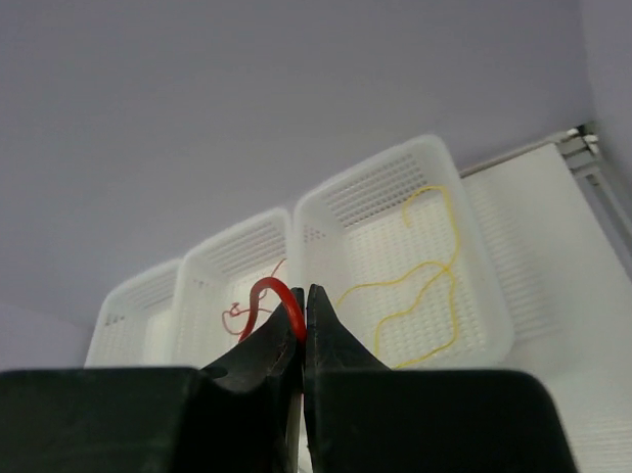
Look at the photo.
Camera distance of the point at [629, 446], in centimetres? 38.3 centimetres
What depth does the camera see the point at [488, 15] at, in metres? 0.453 metres
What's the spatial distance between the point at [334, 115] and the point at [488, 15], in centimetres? 21.7 centimetres
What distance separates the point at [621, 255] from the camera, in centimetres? 47.3 centimetres
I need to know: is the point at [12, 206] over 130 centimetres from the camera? no
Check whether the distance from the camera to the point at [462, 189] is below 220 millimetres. no
